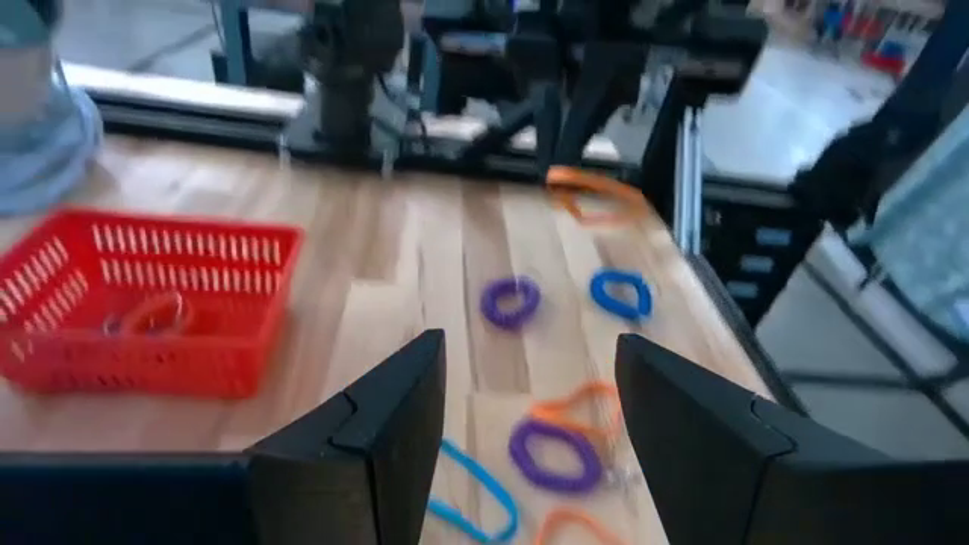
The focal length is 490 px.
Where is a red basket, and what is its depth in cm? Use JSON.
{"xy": [99, 259], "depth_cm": 32.5}
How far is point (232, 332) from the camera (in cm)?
32.3
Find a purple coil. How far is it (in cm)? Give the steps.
Location: (560, 483)
Edges: (510, 444), (602, 474)
Size in the image = √((602 - 510)² + (474 - 444)²) = 97 px
Real size ≈ 5.5 cm
Depth = focal length · real size / size in the image = 490 · 5.5 / 97 = 27.8 cm
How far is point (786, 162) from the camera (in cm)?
246.2
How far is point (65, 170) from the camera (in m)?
0.412
